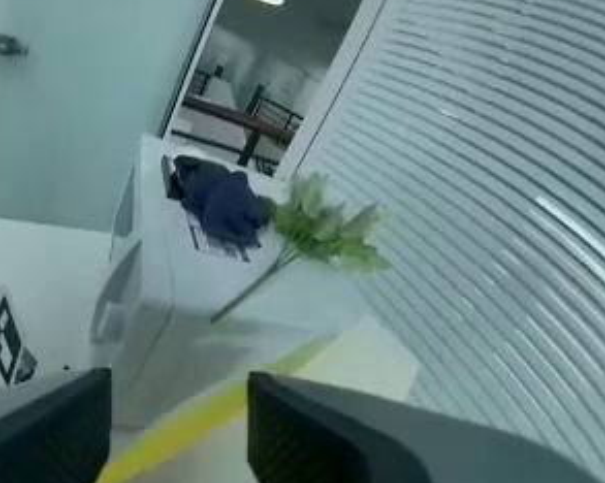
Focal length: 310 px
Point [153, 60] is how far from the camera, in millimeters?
Close to 1138 millimeters.
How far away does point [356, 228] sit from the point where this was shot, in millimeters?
426 millimeters, roughly.
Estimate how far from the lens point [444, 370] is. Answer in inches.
Its depth is about 19.0 inches.
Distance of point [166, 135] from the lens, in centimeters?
About 138.5 centimeters.
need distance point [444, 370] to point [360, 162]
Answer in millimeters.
Somewhere around 387 millimeters.
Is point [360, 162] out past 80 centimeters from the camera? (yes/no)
no
